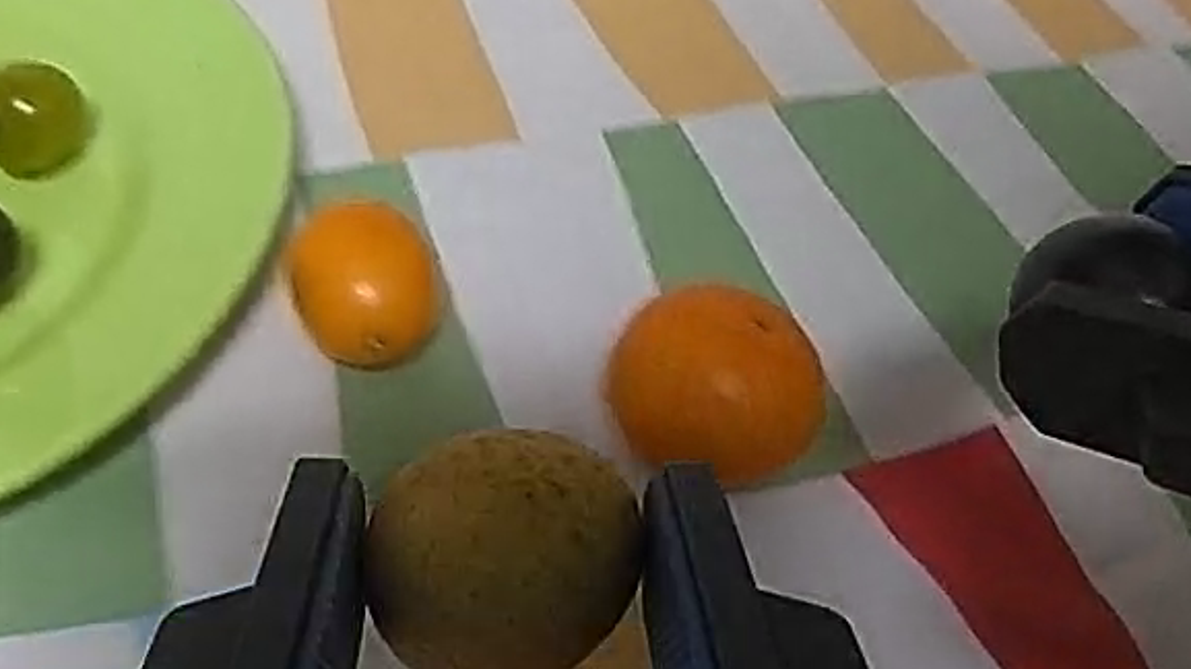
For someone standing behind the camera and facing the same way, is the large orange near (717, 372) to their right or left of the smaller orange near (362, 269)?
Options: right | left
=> right
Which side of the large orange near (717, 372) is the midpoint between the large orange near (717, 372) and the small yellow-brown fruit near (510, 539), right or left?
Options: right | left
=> left
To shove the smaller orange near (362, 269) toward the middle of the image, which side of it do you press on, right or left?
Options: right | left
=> left
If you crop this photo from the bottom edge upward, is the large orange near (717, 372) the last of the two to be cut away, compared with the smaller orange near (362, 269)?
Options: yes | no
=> no
